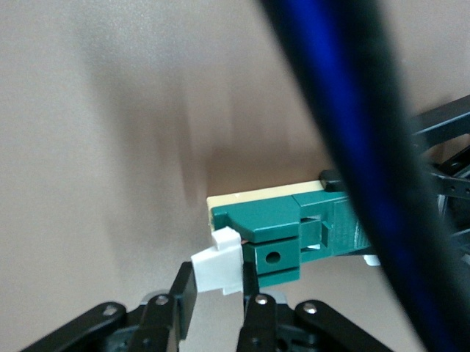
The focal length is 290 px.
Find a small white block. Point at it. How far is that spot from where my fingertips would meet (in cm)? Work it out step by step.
Where the fingertips would meet: pixel (218, 280), depth ≈ 16.4 cm
Small white block: pixel (217, 262), depth ≈ 14.9 cm
Forward = object depth - fingertip depth = 14.9 - 16.4 = -1.5 cm
Right of the fingertips ≈ 0.1 cm
Down from the fingertips ≈ -1.5 cm
Total distance = √(forward² + right² + down²) = √((-1.5)² + 0.1² + (-1.5)²) = 2.1 cm
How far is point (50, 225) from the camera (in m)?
0.176
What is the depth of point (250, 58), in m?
0.164
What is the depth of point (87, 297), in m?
0.198
